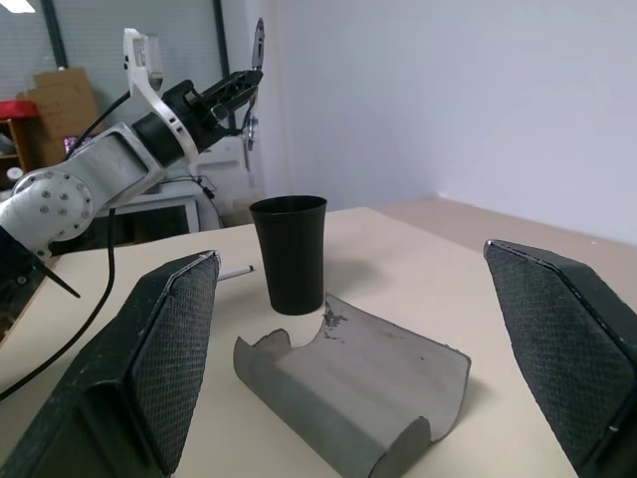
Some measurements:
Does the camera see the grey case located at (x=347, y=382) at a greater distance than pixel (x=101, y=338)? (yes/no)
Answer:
Yes
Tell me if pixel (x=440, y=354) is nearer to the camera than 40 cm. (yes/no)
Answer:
Yes
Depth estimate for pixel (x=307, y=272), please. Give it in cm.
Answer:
42
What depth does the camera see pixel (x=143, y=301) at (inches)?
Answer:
3
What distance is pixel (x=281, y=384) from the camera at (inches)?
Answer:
11
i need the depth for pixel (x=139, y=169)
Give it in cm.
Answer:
34
